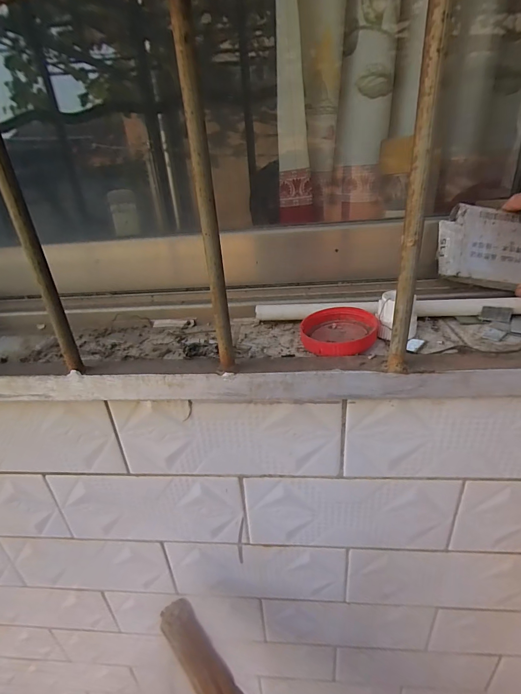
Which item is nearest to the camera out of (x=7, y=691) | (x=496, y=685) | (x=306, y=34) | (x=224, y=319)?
(x=224, y=319)

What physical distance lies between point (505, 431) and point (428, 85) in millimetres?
255

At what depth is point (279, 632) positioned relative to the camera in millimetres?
446

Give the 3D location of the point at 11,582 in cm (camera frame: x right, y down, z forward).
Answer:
(-32.2, 30.5, 44.5)

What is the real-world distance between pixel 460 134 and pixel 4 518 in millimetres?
735

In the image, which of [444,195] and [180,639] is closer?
[180,639]

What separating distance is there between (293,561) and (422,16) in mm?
624

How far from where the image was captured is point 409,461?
0.302 m

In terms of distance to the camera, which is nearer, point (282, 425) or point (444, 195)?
point (282, 425)

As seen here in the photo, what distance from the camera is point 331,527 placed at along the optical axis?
1.149ft

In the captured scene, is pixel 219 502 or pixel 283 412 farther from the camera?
pixel 219 502

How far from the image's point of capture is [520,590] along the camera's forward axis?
1.213 feet

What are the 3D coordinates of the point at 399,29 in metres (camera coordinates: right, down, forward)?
(0.157, -0.361, 0.391)

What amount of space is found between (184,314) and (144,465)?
0.158m

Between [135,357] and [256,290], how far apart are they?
14.6 cm

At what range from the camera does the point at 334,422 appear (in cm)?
29.1

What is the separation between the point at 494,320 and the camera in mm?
326

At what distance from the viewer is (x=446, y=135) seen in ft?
1.480

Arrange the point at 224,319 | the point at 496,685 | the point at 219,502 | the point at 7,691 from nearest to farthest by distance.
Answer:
1. the point at 224,319
2. the point at 219,502
3. the point at 496,685
4. the point at 7,691

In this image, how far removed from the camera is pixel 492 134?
1.602 feet

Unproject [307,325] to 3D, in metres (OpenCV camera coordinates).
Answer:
(0.045, -0.020, 0.323)

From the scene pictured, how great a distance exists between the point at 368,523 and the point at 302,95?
0.489 meters

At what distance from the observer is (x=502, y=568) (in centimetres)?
35.7
